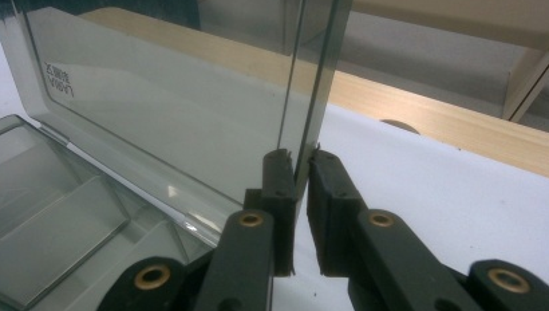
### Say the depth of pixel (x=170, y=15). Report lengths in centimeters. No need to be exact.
The depth is 10 cm.

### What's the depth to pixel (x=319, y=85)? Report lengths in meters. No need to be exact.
Somewhere near 0.08 m.

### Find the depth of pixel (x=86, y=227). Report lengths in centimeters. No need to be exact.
The camera is 15 cm from pixel (x=86, y=227).

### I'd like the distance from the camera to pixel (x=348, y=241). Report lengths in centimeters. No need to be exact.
Maybe 7 cm.

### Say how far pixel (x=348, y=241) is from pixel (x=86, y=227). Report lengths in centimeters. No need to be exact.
I get 14 cm.

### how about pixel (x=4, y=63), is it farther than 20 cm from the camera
yep

